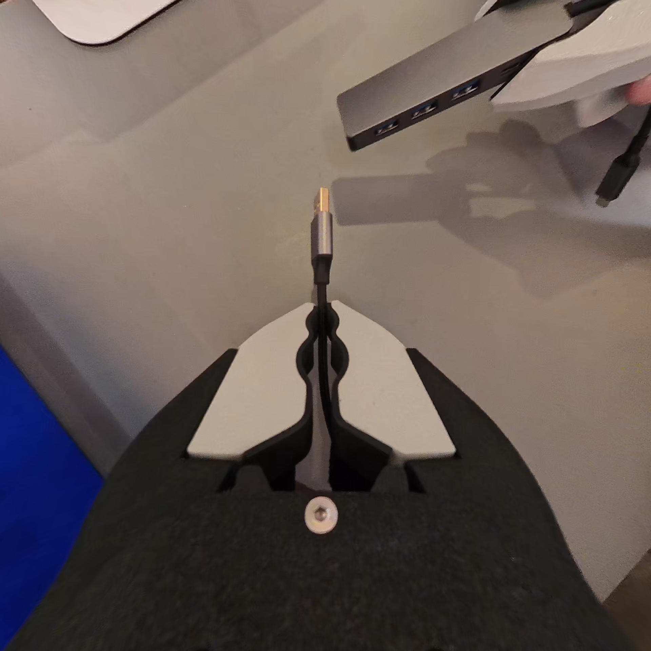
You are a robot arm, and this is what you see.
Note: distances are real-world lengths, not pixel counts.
The distance separating point column 302, row 91 and point column 562, row 202 is roughly 21.1 cm.
Taking depth into account, point column 519, row 501 and point column 73, row 126 are 30.9 cm apart.
Along the camera's viewing axis, point column 186, row 12 is 20.6 cm out.
From the viewpoint, point column 302, row 91 is farther than point column 519, row 501 by approximately 14.9 cm.
The estimated depth of point column 73, row 126 from the camera is 19.2 cm.
The camera sees point column 562, row 202 at a depth of 20.4 cm.
The image puts point column 257, row 99 at a depth of 20.1 cm.
The range from the camera to point column 247, row 102 is 20.0 cm.
